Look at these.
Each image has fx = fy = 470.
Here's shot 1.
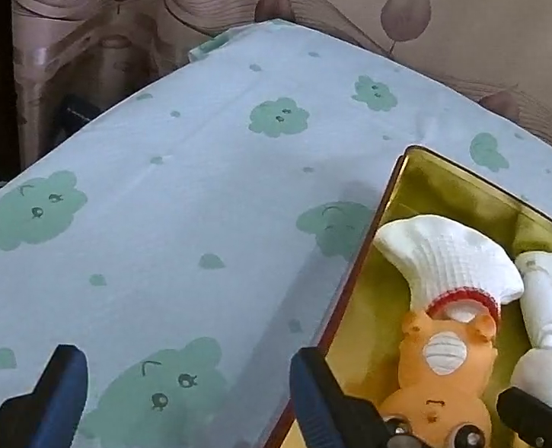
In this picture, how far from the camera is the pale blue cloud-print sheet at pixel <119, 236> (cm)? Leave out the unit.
23.5
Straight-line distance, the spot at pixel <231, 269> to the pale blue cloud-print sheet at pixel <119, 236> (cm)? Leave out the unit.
6.1
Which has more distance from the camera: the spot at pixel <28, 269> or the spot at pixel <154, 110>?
spot at pixel <154, 110>
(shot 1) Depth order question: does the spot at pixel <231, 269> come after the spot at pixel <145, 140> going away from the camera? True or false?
False
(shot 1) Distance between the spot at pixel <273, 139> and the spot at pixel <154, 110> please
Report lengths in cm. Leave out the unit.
8.9
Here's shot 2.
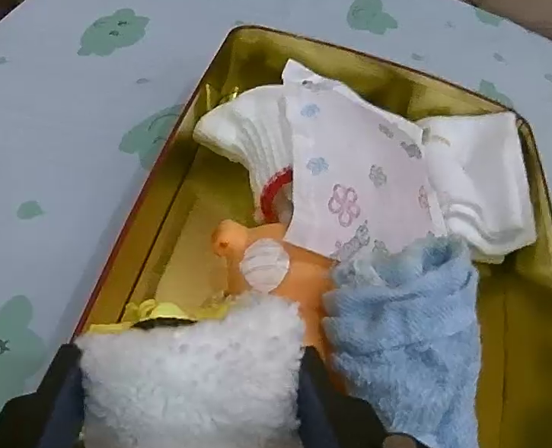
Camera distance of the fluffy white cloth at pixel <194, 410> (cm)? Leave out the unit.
9.9
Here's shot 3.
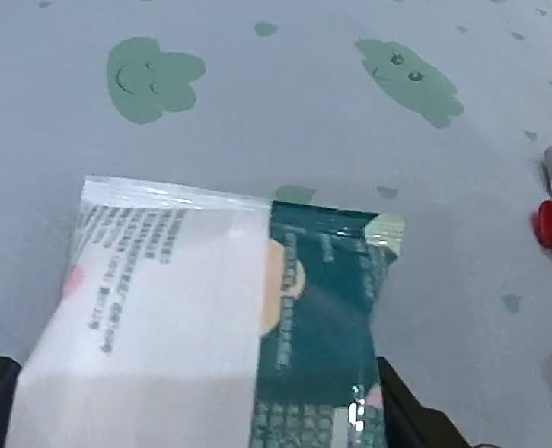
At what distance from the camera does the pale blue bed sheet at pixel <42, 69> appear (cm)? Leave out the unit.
18.9
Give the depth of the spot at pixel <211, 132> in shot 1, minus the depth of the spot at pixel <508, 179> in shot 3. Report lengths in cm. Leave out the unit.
14.4
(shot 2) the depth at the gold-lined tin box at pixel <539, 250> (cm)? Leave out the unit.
19.8
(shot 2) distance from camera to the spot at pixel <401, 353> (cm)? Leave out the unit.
12.7
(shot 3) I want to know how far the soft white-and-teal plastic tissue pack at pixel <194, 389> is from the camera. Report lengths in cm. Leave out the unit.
7.8
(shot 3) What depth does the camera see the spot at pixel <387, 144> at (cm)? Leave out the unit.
18.0
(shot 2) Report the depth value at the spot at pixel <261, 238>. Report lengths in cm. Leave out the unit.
16.6
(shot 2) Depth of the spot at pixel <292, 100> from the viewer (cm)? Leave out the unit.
18.9
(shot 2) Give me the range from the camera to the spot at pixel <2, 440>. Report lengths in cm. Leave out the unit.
6.8
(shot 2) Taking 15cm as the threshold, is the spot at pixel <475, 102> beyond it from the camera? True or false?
True
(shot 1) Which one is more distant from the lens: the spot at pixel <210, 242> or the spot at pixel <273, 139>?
spot at pixel <273, 139>
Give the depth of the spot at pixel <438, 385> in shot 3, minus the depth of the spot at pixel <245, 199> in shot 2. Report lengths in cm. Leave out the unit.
-10.5
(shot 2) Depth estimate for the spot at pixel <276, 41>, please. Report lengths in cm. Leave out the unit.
23.7
